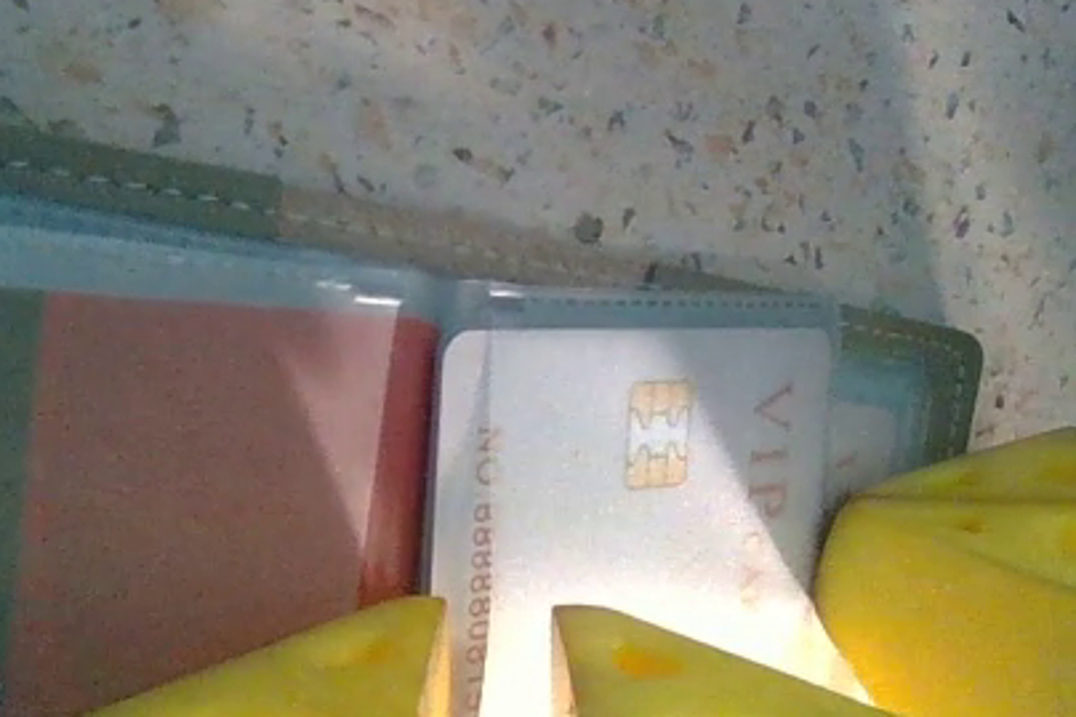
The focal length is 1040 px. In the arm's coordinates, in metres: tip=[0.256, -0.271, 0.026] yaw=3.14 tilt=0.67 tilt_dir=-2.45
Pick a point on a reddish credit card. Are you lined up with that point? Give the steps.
Reddish credit card: pixel (166, 494)
Where the gripper would land if lowered straight down: (478, 645)
Offset right in the image ≈ -0.028 m
Offset up in the image ≈ 0.018 m
Image right, in the arm's axes = (cos(yaw), sin(yaw)) = (cos(3.14), sin(3.14)) = (-1.000, 0.002)
Image up, in the arm's axes = (-sin(yaw), cos(yaw)) = (-0.002, -1.000)
Move = offset right * image right + offset up * image up = -0.028 * (-1.000, 0.002) + 0.018 * (-0.002, -1.000) = (0.028, -0.018) m
New position = tip + move = (0.256, -0.271) + (0.028, -0.018) = (0.284, -0.289) m
Distance to move = sqrt(0.028^2 + (-0.018)^2) = 0.033 m
Lined up (within 0.02 m)? 0.033 >= 0.02, so no
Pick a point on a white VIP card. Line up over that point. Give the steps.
White VIP card: pixel (619, 467)
Where the gripper would land if lowered straight down: (478, 645)
Offset right in the image ≈ 0.016 m
Offset up in the image ≈ 0.015 m
Image right, in the arm's axes = (cos(yaw), sin(yaw)) = (cos(3.14), sin(3.14)) = (-1.000, 0.002)
Image up, in the arm's axes = (-sin(yaw), cos(yaw)) = (-0.002, -1.000)
Move = offset right * image right + offset up * image up = 0.016 * (-1.000, 0.002) + 0.015 * (-0.002, -1.000) = (-0.016, -0.015) m
New position = tip + move = (0.256, -0.271) + (-0.016, -0.015) = (0.240, -0.286) m
Distance to move = sqrt((-0.016)^2 + (-0.015)^2) = 0.022 m
Lined up before moving (within 0.02 m)? 0.022 >= 0.02, so no
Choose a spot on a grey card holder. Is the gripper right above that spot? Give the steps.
Grey card holder: pixel (33, 153)
Where the gripper would land if lowered straight down: (478, 645)
Offset right in the image ≈ -0.036 m
Offset up in the image ≈ 0.045 m
Image right, in the arm's axes = (cos(yaw), sin(yaw)) = (cos(3.14), sin(3.14)) = (-1.000, 0.002)
Image up, in the arm's axes = (-sin(yaw), cos(yaw)) = (-0.002, -1.000)
Move = offset right * image right + offset up * image up = -0.036 * (-1.000, 0.002) + 0.045 * (-0.002, -1.000) = (0.036, -0.045) m
New position = tip + move = (0.256, -0.271) + (0.036, -0.045) = (0.292, -0.316) m
Distance to move = sqrt(0.036^2 + (-0.045)^2) = 0.058 m
Lined up (within 0.02 m)? 0.058 >= 0.02, so no
